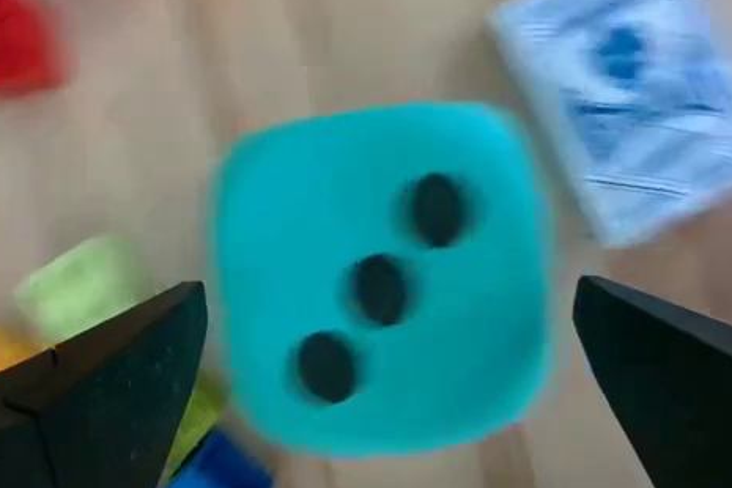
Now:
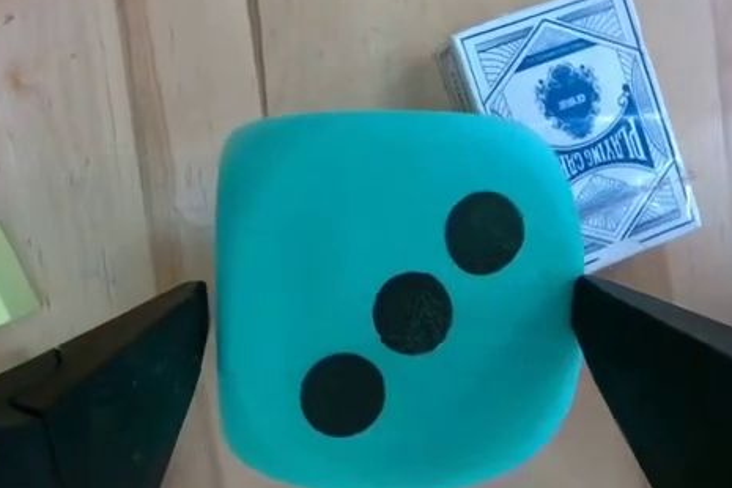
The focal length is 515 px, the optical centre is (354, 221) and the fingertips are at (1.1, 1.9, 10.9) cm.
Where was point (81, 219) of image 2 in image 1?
[177, 223]
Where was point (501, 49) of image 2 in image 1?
[547, 15]
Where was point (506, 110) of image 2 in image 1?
[557, 74]
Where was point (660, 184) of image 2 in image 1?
out of view
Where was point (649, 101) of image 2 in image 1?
[710, 47]
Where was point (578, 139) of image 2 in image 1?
[636, 93]
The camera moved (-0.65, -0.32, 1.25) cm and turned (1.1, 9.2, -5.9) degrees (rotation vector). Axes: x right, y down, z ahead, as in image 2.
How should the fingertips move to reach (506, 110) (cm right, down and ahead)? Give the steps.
In image 1: (557, 74)
Lens distortion: small
Without the rotation = (557, 74) rotated by (-1.1, -9.2, 5.9) degrees = (478, 108)
Disparity in x = 478 - 506 = -28 px
Pixels from centre = 478 - 354 = 124 px
Depth = (focal length · move right - pixels from centre · move ahead) / disparity = (515 · (-0.65) - 124 · 1.25) / (-28) = (-334.75 - 155) / (-28) = -489.75 / (-28) = 17.5 cm
Right of the camera = (x - centre x) · depth / focal length = (506 - 354) · 17.5 / 515 = 5.2 cm
Down from the camera = (y - centre y) · depth / focal length = (110 - 221) · 17.5 / 515 = -3.8 cm
From the fingertips = (right, down, depth) - fingertips = (5.2, -3.8, 17.5) - (1.1, 1.9, 10.9) = (4.1, -5.7, 6.6) cm
Between the fingers? no
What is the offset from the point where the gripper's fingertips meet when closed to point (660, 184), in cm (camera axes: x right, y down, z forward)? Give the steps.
In image 1: out of view, so can't triangulate
Depth by eye ≈ 18.0 cm
Right of the camera = (x - centre x) · depth / focal length = (660 - 354) · 18.0 / 515 = 10.7 cm
Down from the camera = (y - centre y) · depth / focal length = (184 - 221) · 18.0 / 515 = -1.3 cm
From the fingertips = (right, down, depth) - fingertips = (10.7, -1.3, 18.0) - (1.1, 1.9, 10.9) = (9.6, -3.2, 7.1) cm
Between the fingers? no
